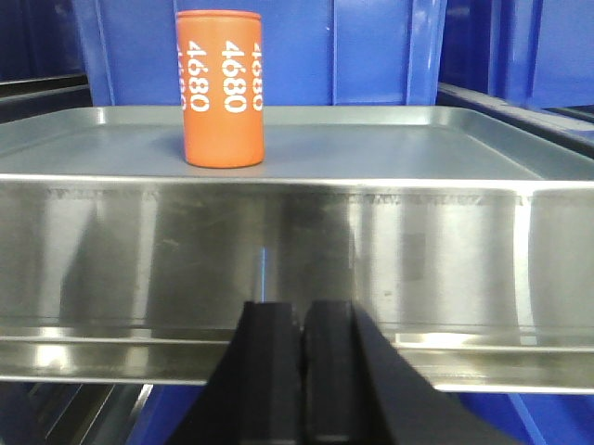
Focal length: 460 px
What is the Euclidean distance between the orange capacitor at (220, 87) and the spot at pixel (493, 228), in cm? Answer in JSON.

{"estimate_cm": 15.0}

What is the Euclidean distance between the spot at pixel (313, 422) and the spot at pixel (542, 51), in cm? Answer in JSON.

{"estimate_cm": 56.9}

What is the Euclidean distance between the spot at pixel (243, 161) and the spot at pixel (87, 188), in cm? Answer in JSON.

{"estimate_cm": 8.8}

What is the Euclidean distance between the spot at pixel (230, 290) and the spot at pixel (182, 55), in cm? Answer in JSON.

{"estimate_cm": 12.8}

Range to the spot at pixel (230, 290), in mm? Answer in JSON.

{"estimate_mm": 201}

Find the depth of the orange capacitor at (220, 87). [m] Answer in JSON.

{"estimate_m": 0.242}

